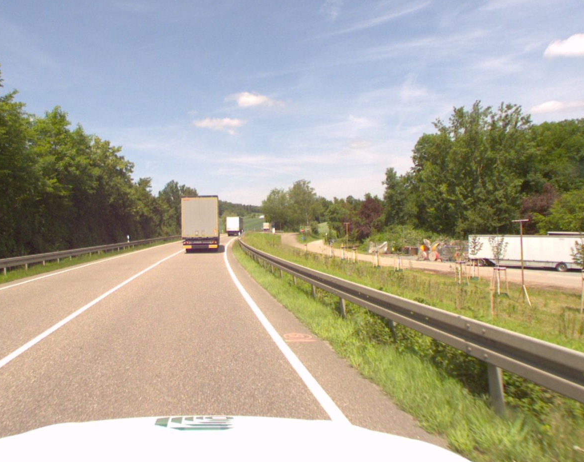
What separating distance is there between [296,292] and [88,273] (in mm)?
10378

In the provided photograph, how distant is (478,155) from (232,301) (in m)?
65.0

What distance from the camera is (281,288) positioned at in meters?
11.4

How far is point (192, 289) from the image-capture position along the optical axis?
12.5 m

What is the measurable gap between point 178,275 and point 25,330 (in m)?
9.42

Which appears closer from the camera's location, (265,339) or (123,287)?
(265,339)

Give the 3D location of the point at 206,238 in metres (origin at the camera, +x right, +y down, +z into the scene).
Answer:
(-5.97, 0.52, 32.21)

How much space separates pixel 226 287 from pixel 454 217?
64628 mm

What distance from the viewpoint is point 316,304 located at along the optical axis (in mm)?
8960

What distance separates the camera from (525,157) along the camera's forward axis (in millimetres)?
67766

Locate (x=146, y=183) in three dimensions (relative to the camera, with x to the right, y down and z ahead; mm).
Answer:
(-19045, -6065, 60075)

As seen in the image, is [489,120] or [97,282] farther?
[489,120]

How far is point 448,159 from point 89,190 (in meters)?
56.8

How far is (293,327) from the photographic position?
7853mm

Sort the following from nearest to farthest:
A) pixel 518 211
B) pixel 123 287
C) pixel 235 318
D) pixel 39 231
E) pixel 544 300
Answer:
pixel 235 318 → pixel 123 287 → pixel 39 231 → pixel 544 300 → pixel 518 211

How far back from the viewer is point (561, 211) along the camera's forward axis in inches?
2261

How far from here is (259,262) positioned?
782 inches

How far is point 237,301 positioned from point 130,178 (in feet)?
134

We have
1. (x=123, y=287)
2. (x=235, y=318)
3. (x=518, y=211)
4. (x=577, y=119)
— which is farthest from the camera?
(x=577, y=119)

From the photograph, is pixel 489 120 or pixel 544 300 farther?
pixel 489 120

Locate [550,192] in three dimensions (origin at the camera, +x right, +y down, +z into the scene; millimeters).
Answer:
(28141, -4265, 62955)

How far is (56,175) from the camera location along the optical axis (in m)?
30.3

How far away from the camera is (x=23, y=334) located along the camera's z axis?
6765mm
